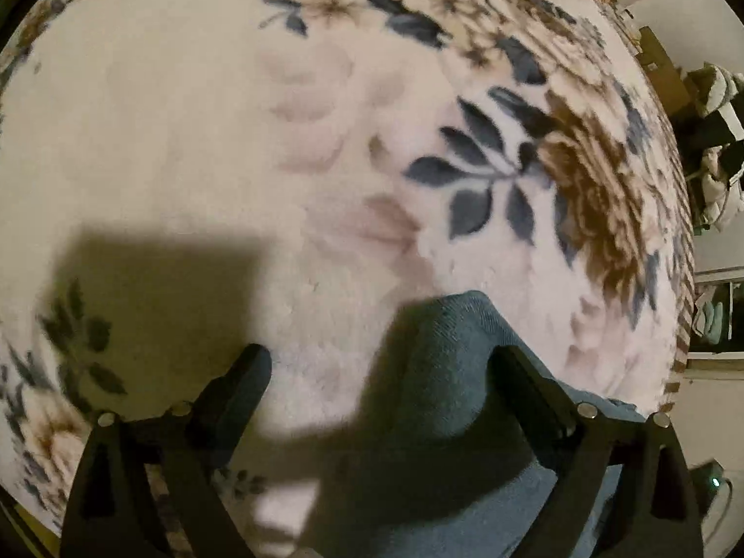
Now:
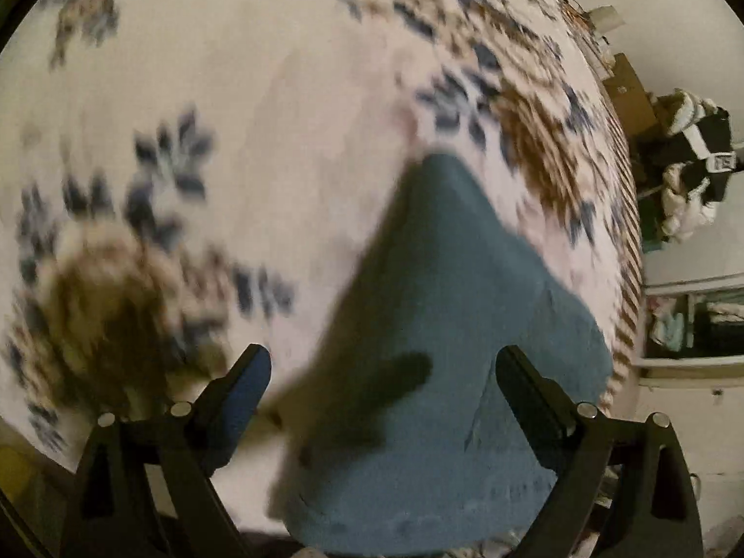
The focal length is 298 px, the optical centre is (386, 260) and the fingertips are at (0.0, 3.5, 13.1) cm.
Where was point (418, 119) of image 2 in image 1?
[416, 219]
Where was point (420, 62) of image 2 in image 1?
[418, 92]
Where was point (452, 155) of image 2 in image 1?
[473, 290]
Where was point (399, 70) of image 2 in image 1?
[378, 119]
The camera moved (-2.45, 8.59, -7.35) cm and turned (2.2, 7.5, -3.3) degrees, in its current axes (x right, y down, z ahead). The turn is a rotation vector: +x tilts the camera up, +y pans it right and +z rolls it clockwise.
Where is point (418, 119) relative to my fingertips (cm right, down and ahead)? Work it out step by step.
In image 1: (416, 219)
Lens distortion: too large to triangulate
Depth ≈ 18.7 cm
Right of the camera ≈ 2.2 cm
Down from the camera ≈ -9.7 cm
From the fingertips = (right, down, depth) − fingertips = (2.2, -9.7, 18.7) − (0.0, 3.5, 13.1) = (2.2, -13.2, 5.6) cm
Would the fingertips close on that exact spot? no
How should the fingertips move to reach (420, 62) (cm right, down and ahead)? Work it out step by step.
In image 1: (418, 92)
Lens distortion: too large to triangulate
Depth ≈ 19.7 cm
Right of the camera ≈ 2.7 cm
Down from the camera ≈ -15.7 cm
From the fingertips = (right, down, depth) − fingertips = (2.7, -15.7, 19.7) − (0.0, 3.5, 13.1) = (2.7, -19.2, 6.6) cm
Would the fingertips close on that exact spot? no
